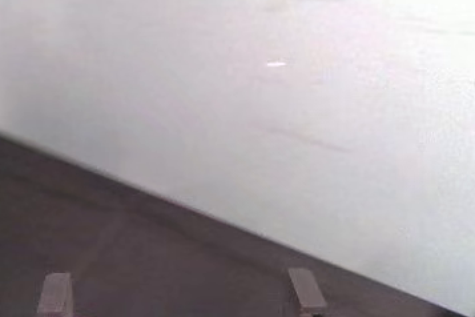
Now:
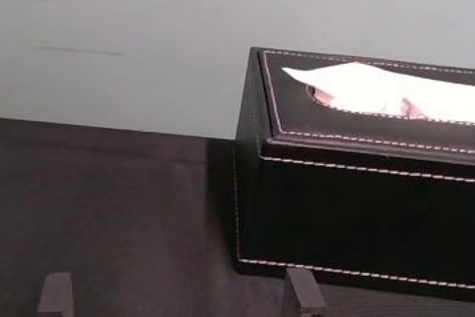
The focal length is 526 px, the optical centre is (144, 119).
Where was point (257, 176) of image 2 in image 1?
out of view
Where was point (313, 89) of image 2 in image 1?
out of view
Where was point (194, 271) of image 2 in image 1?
out of view
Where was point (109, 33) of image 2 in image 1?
[339, 128]
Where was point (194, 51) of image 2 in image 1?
[432, 167]
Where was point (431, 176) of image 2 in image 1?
out of view
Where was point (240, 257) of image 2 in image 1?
out of view
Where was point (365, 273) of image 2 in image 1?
out of view
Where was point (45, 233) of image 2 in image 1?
out of view
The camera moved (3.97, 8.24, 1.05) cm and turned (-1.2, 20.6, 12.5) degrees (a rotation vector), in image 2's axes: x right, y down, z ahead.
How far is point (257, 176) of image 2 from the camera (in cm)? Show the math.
Match in image 1: out of view, so can't triangulate
Depth: about 27.9 cm
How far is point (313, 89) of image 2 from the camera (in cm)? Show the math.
Match in image 1: out of view, so can't triangulate
Depth: about 31.6 cm
